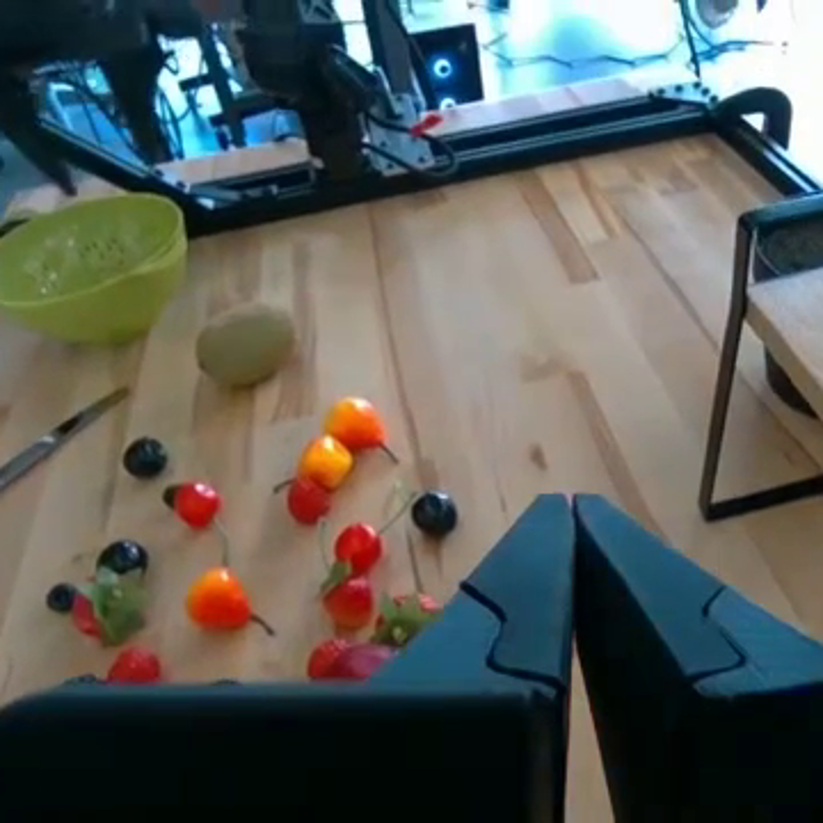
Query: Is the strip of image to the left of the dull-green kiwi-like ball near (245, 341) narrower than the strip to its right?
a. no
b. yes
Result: b
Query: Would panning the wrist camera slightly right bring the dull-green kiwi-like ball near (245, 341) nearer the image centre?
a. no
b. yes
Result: a
